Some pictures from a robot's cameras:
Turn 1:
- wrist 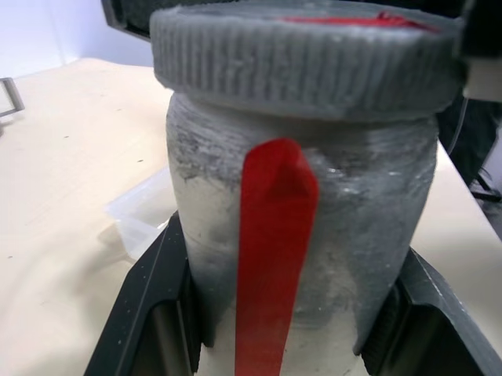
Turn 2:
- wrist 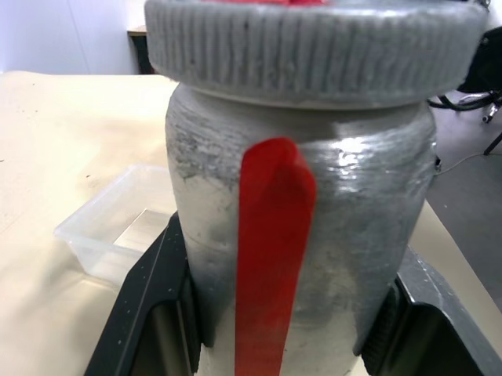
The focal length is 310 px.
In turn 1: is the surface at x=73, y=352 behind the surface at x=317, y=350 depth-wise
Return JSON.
{"estimate": true}

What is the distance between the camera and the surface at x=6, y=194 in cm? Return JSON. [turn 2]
{"estimate_cm": 32.5}

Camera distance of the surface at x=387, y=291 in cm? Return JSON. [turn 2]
{"estimate_cm": 6.2}

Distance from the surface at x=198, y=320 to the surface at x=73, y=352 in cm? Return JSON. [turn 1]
{"estimate_cm": 15.3}

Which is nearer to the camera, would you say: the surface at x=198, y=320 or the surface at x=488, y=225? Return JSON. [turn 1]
{"estimate": "surface at x=198, y=320"}

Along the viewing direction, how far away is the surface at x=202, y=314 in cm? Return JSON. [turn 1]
{"estimate_cm": 6.6}

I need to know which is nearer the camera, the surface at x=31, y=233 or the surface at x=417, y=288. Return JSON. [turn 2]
{"estimate": "surface at x=417, y=288"}

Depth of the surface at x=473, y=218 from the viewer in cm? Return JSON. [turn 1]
{"estimate_cm": 29.0}

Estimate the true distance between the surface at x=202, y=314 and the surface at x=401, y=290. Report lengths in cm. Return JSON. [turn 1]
{"estimate_cm": 4.1}

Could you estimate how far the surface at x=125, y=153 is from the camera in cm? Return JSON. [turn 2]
{"estimate_cm": 39.4}

